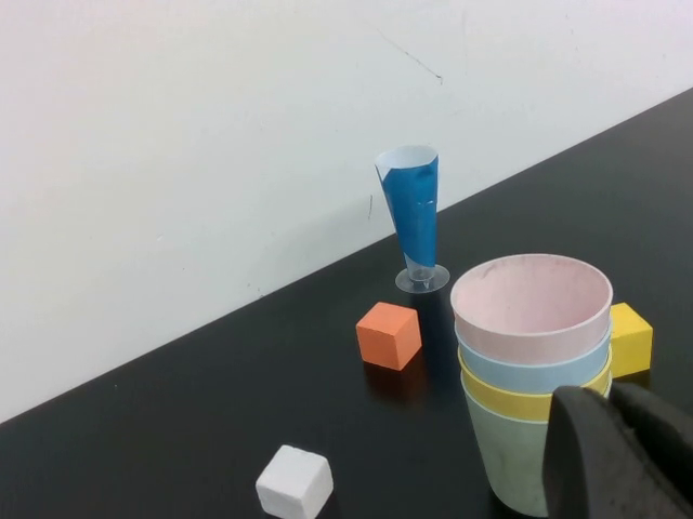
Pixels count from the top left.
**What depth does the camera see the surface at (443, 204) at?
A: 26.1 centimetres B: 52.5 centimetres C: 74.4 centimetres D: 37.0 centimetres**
C

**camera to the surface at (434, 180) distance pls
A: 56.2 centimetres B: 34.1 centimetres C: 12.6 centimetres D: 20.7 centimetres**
A

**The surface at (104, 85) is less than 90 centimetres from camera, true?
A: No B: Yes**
B

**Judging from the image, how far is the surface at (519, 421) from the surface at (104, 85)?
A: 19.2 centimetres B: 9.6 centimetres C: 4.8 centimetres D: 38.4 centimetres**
D

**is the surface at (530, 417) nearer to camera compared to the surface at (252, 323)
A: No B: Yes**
B

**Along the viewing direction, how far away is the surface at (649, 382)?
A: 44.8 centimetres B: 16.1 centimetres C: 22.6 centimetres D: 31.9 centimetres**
A

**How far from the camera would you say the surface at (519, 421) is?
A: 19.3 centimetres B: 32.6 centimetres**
B

